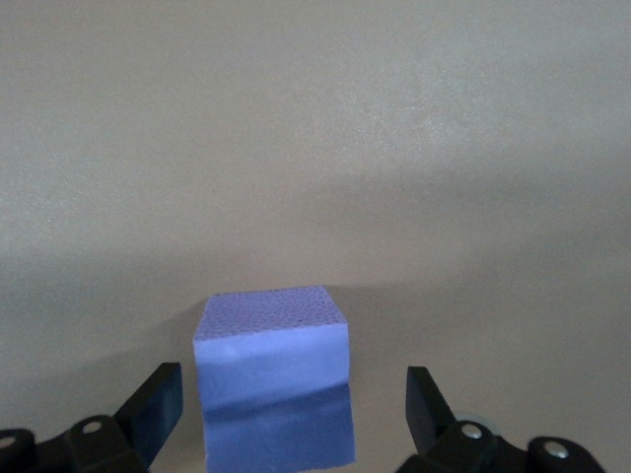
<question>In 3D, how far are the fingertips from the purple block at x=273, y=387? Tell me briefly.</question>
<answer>The purple block at x=273, y=387 is located 0.025 metres from the end effector's fingertips.</answer>
